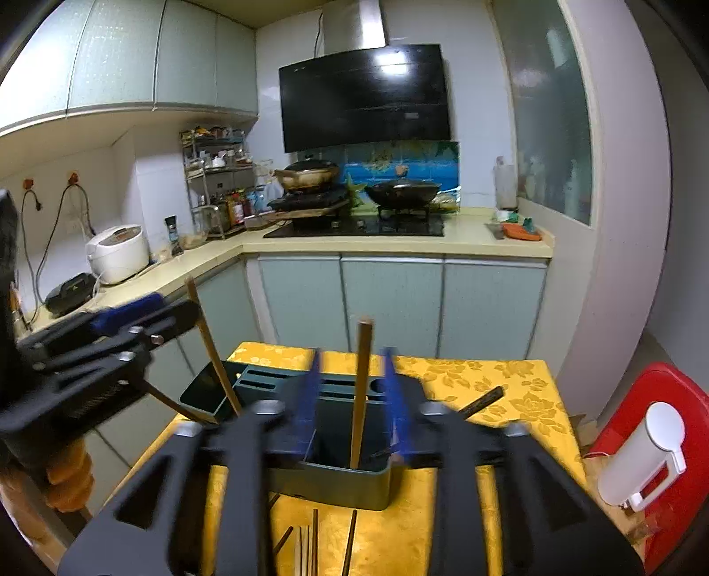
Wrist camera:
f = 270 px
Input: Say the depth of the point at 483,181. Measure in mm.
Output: Looks like 1189 millimeters.
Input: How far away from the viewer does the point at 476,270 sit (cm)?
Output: 85 centimeters, roughly.
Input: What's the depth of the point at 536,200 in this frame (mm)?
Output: 887 millimeters or so.
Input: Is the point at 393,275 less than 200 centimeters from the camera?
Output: Yep
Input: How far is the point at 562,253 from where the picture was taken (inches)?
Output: Close to 26 inches.
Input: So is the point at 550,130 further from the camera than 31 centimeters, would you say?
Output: Yep
